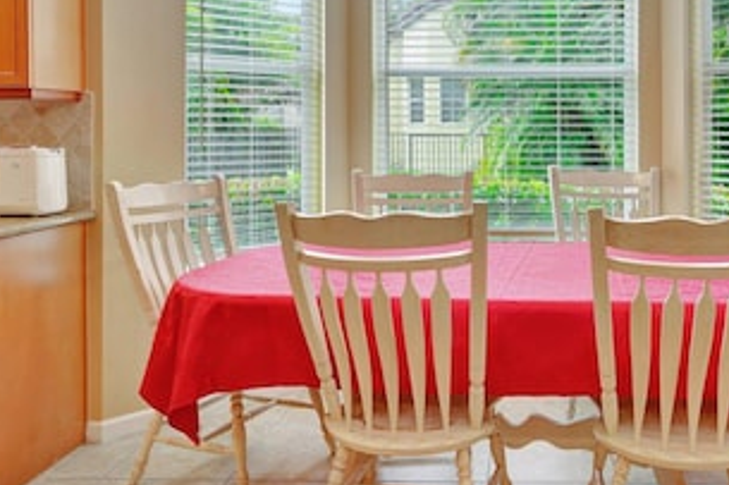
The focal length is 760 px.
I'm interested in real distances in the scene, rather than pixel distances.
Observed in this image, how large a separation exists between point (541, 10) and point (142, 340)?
2.27 m

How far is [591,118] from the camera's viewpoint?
3.49 meters

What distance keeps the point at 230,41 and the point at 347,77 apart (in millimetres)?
600

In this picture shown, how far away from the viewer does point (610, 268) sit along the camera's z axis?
161 centimetres

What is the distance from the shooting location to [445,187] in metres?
2.98

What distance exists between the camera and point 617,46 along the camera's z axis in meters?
3.41

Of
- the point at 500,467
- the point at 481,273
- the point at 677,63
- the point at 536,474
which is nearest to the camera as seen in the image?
the point at 481,273

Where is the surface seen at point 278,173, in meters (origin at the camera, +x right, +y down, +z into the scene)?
(-0.38, -0.33, 3.60)

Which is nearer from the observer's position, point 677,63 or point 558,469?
point 558,469

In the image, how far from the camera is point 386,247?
5.60 feet

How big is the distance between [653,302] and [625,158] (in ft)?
6.18

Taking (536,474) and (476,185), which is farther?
(476,185)

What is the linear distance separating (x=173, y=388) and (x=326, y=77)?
6.18ft

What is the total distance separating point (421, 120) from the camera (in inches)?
144

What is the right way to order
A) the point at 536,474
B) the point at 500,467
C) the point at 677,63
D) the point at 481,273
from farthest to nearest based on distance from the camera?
the point at 677,63
the point at 536,474
the point at 500,467
the point at 481,273

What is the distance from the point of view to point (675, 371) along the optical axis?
1.64 metres

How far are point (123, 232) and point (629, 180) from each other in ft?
6.11

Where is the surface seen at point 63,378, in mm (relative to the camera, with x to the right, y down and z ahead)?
(-1057, 469, 3059)

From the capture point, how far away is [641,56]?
3.36 metres

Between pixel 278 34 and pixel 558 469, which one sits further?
pixel 278 34

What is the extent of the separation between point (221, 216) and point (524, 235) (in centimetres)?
153

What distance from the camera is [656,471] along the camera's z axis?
2.39 m

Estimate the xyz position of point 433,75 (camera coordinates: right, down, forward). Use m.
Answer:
(0.34, -0.82, 3.61)
